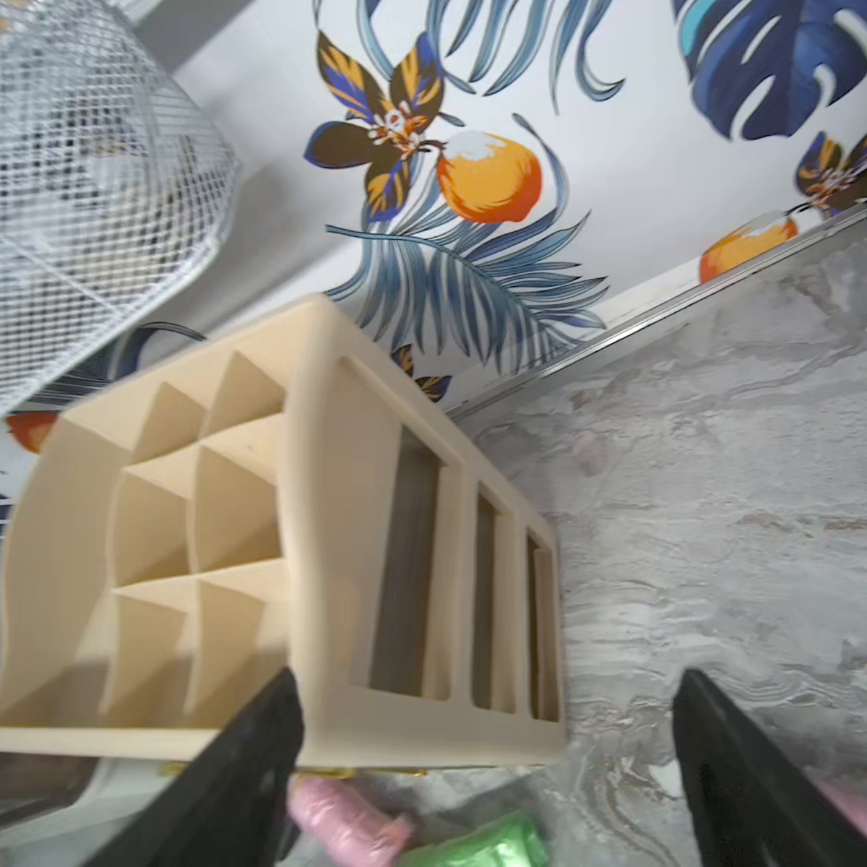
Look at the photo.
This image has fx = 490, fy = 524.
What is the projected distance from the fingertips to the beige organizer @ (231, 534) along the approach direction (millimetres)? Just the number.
102
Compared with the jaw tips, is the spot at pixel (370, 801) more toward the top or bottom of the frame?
bottom
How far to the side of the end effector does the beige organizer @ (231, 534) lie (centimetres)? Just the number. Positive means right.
-11.2
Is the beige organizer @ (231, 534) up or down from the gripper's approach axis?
down
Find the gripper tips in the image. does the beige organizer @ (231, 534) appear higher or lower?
higher
